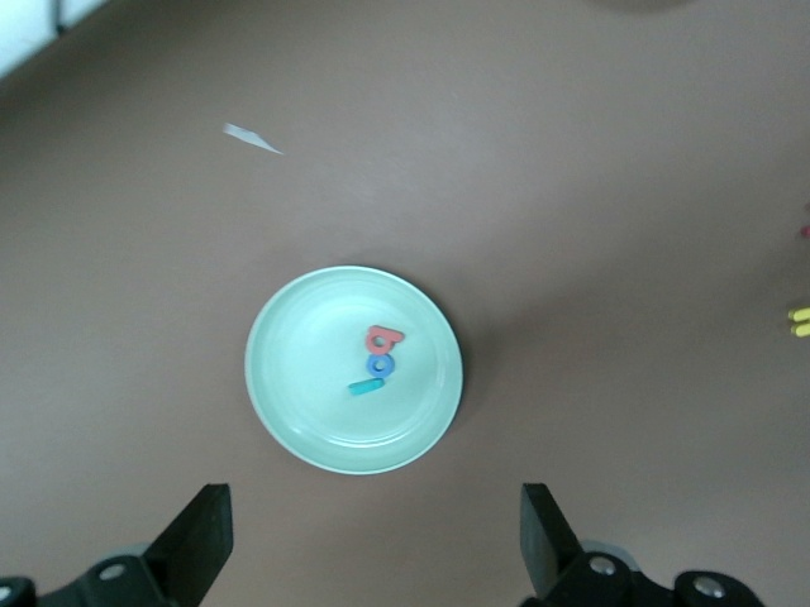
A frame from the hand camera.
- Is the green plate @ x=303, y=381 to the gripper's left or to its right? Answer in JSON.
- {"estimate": "left"}
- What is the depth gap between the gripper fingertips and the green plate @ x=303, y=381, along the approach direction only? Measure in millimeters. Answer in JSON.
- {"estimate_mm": 302}
